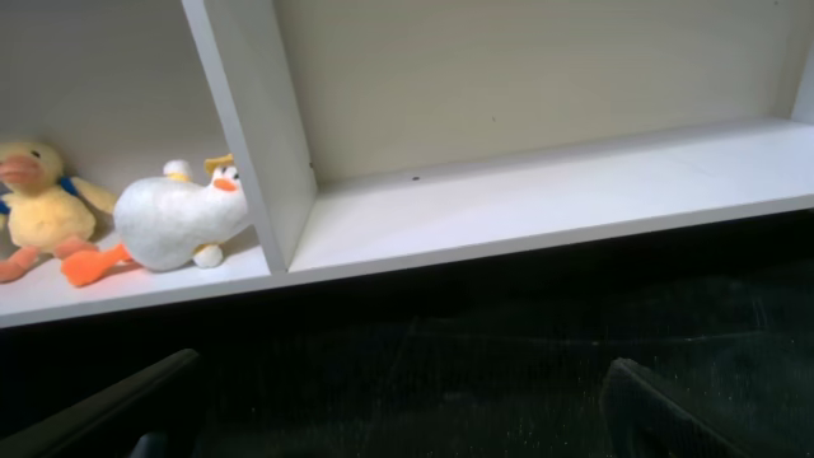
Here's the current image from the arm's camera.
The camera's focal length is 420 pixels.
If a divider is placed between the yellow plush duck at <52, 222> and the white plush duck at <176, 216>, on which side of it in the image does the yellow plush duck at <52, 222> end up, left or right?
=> left
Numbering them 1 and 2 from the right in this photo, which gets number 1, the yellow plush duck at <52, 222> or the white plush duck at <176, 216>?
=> the white plush duck
